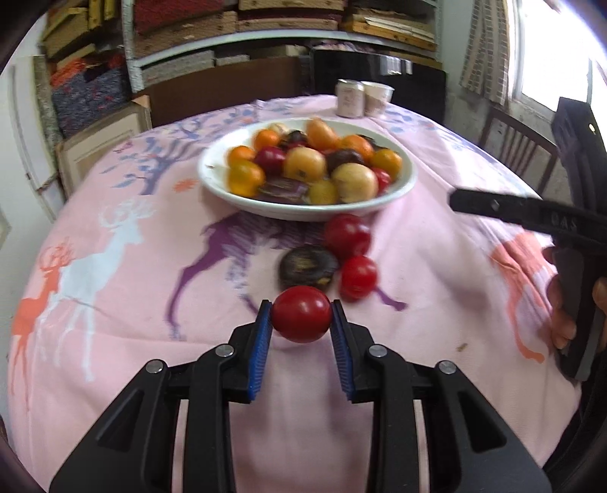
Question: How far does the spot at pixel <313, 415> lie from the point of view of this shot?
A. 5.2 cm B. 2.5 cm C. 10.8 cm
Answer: C. 10.8 cm

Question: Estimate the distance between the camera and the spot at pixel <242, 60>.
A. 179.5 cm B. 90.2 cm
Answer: B. 90.2 cm

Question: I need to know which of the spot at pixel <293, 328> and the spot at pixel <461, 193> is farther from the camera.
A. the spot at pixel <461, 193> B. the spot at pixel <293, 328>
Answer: A. the spot at pixel <461, 193>

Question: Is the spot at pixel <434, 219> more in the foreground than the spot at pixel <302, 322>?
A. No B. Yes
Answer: A. No

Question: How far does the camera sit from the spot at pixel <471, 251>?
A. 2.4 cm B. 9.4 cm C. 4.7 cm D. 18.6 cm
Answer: D. 18.6 cm

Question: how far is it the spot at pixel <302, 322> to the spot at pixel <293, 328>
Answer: 0.6 cm

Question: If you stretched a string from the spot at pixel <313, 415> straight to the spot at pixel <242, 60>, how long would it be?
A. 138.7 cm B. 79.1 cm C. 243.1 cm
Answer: A. 138.7 cm

